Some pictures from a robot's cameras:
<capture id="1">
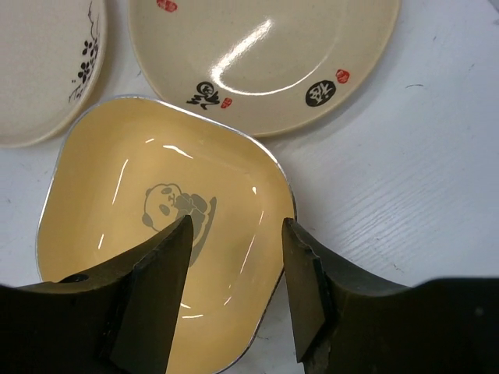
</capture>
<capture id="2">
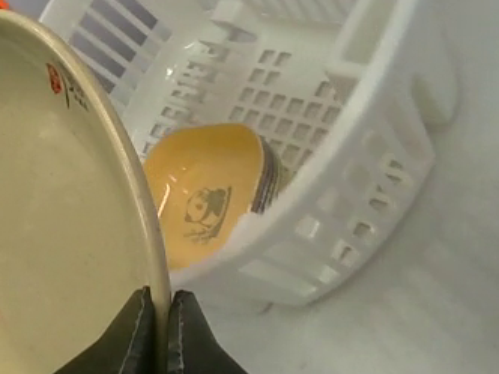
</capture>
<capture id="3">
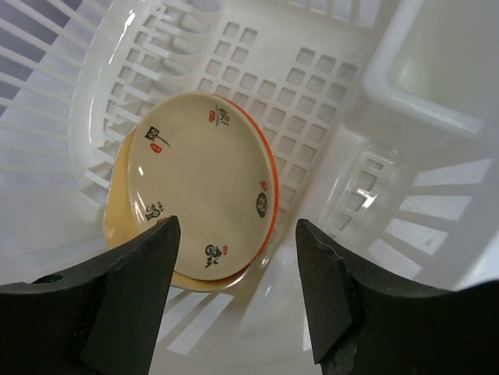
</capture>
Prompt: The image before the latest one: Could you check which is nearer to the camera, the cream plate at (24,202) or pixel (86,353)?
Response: pixel (86,353)

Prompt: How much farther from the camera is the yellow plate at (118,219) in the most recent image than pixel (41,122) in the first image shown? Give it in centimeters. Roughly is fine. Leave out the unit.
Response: 5

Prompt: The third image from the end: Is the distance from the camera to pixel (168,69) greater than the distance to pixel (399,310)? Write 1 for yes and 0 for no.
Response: 1

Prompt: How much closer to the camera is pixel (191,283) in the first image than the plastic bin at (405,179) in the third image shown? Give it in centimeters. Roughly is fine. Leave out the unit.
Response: 8

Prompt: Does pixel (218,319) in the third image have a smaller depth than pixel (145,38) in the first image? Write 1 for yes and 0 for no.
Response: 0

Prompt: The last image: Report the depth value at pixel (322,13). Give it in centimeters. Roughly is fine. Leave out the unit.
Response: 30

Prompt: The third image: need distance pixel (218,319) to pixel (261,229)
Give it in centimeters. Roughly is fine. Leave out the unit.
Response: 9

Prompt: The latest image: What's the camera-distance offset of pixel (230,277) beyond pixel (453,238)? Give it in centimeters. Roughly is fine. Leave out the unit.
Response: 9

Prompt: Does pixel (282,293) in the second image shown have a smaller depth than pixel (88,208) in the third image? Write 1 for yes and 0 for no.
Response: 0

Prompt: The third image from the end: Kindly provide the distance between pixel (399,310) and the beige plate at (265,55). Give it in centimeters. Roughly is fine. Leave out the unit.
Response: 17

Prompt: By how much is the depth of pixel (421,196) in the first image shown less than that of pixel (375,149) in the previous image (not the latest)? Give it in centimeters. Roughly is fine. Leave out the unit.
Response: 19

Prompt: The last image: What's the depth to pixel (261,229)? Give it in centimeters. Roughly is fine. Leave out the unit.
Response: 22

